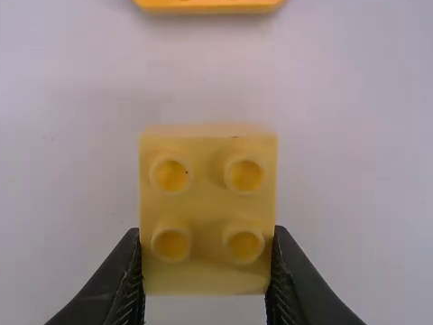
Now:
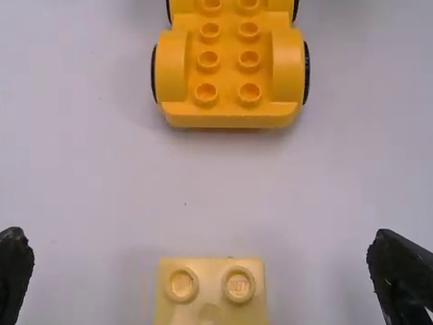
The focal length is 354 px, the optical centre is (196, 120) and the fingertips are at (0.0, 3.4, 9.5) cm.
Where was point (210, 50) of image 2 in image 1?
out of view
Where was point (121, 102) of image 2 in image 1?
out of view
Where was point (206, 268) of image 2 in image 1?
[203, 147]
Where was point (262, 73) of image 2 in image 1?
out of view
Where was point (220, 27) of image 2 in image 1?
out of view
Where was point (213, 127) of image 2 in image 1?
[192, 14]
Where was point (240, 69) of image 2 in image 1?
out of view
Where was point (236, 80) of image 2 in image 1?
out of view
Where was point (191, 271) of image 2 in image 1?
[185, 150]
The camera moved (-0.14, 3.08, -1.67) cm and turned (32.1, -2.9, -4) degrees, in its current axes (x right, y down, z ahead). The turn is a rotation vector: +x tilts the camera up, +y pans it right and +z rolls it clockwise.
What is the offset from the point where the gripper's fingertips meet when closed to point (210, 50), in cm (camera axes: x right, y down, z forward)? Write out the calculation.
Same point in image 1: out of view, so can't triangulate
Estimated depth ≈ 14.1 cm
Right of the camera = (x - centre x) * depth / focal length = (210 - 196) * 14.1 / 354 = 0.6 cm
Down from the camera = (y - centre y) * depth / focal length = (50 - 120) * 14.1 / 354 = -2.8 cm
Offset = (right, down, depth) - fingertips = (0.6, -2.8, 14.1) - (0.0, 3.4, 9.5) = (0.6, -6.2, 4.6) cm
Between the fingers? no
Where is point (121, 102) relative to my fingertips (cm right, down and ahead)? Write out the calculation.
Same point in image 1: out of view, so can't triangulate
Estimated depth ≈ 16.1 cm
Right of the camera = (x - centre x) * depth / focal length = (121 - 196) * 16.1 / 354 = -3.4 cm
Down from the camera = (y - centre y) * depth / focal length = (102 - 120) * 16.1 / 354 = -0.8 cm
Offset = (right, down, depth) - fingertips = (-3.4, -0.8, 16.1) - (0.0, 3.4, 9.5) = (-3.4, -4.2, 6.6) cm
Between the fingers? no
